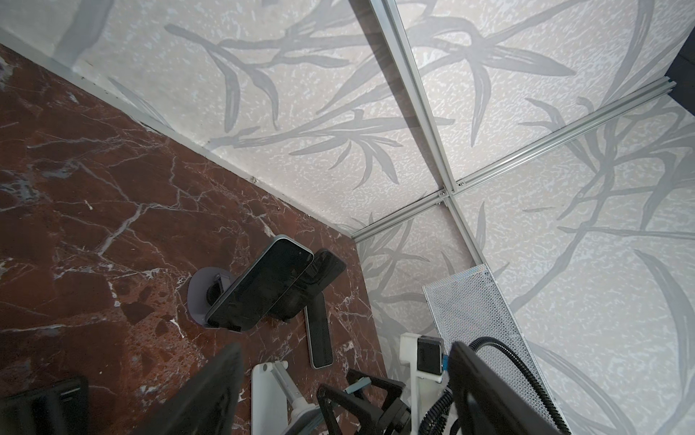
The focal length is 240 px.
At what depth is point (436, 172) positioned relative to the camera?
2.464ft

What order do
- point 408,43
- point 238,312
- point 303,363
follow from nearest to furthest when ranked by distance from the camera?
point 238,312, point 408,43, point 303,363

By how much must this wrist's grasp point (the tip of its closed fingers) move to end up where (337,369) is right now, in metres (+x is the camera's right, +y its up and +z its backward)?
(-0.019, -0.265, -0.446)

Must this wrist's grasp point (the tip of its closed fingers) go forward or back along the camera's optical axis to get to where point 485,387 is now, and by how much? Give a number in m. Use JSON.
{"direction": "back", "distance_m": 0.024}

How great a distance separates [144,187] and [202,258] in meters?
0.121

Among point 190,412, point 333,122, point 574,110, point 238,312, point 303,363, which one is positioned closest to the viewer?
point 190,412

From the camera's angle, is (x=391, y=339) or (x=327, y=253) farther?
(x=391, y=339)

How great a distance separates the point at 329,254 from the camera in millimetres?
402

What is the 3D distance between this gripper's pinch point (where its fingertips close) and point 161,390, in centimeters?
30.0

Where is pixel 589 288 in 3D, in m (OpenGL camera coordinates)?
(0.597, -0.164, -0.598)

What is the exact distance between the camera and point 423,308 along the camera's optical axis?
0.780m

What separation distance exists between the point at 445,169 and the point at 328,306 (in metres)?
0.472

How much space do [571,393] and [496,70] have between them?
699 millimetres

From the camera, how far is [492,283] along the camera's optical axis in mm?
624

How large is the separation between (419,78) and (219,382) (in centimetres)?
48.7

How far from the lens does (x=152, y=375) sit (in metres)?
0.269

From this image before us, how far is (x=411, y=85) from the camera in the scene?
0.447m

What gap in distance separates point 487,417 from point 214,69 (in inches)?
19.11

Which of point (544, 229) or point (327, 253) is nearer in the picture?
point (327, 253)

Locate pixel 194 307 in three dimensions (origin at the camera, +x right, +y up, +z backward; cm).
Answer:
(-20.8, -11.6, -33.4)

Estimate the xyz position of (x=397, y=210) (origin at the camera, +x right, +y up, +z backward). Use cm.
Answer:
(19.0, 2.1, -89.7)

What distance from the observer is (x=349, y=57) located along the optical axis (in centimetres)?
42.1

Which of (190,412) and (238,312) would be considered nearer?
(190,412)

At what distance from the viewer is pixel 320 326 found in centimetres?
53.7

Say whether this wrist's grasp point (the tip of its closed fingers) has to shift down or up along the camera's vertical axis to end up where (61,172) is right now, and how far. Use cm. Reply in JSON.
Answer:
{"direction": "up", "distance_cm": 9.7}

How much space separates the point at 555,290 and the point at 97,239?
90.9 centimetres

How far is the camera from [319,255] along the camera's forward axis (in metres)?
0.393
